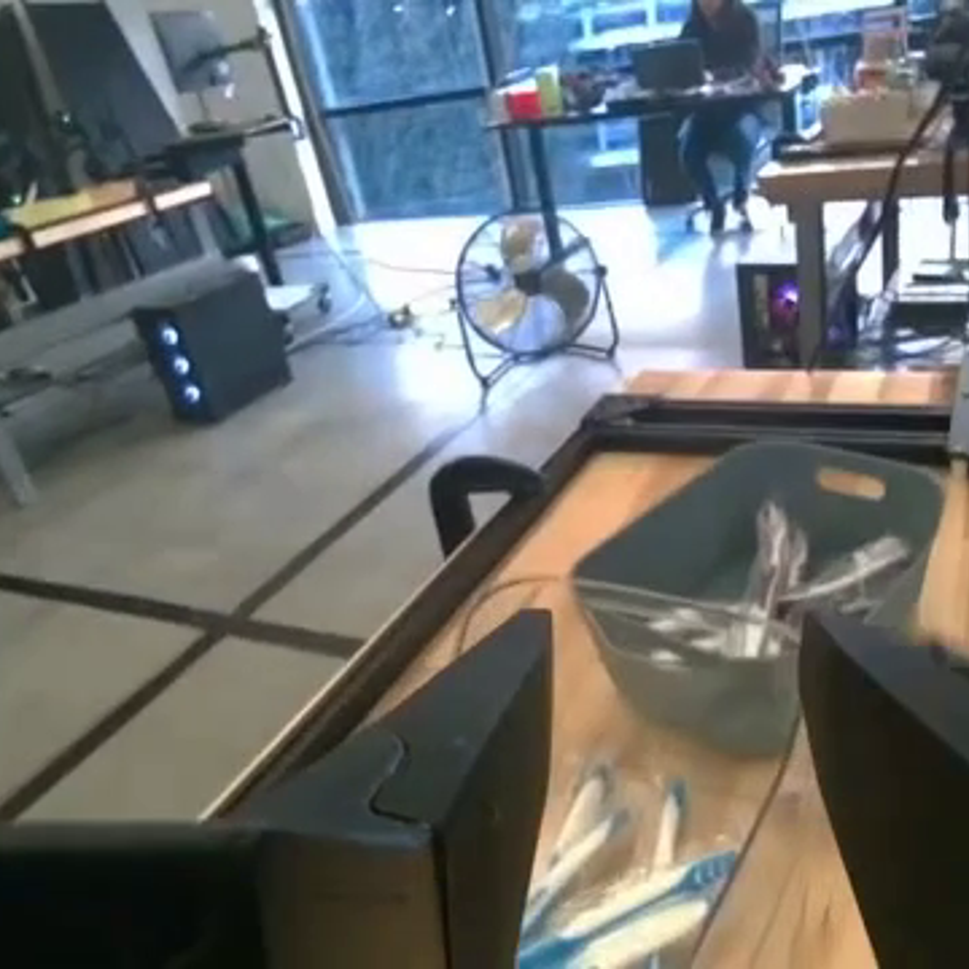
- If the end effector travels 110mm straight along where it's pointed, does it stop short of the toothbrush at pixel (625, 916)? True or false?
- true
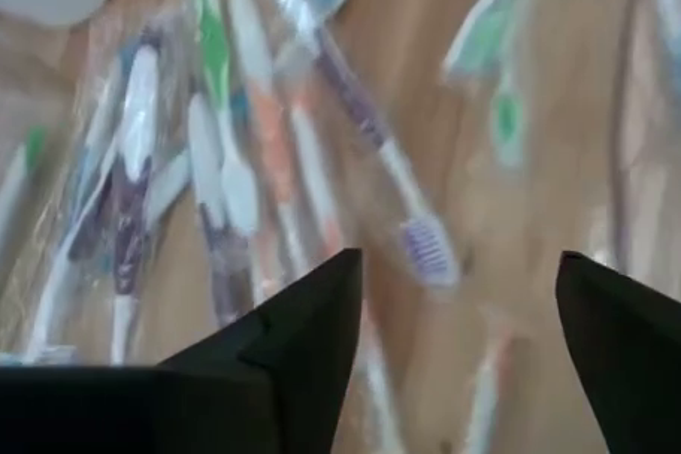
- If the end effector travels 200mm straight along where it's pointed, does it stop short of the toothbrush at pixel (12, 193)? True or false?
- false
